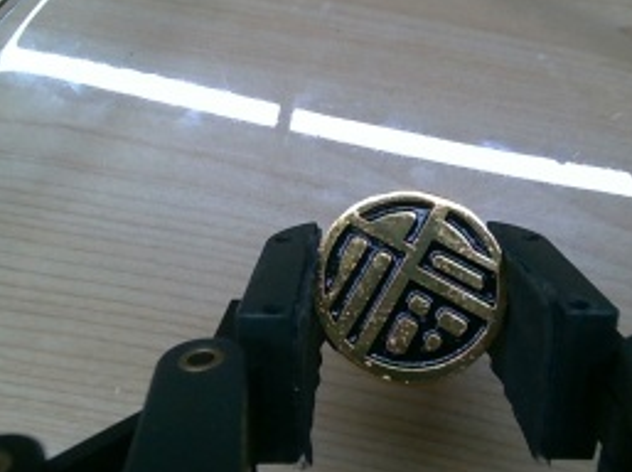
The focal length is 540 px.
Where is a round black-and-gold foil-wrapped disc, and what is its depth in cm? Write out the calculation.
Location: (411, 259)
Opposite edges: (409, 192), (409, 382)
Size in the image = 382 - 192 = 190 px
Real size ≈ 3.1 cm
Depth = focal length · real size / size in the image = 540 · 3.1 / 190 = 8.8 cm
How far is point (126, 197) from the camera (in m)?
0.146
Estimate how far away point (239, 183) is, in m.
0.147
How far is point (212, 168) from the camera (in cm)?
14.9
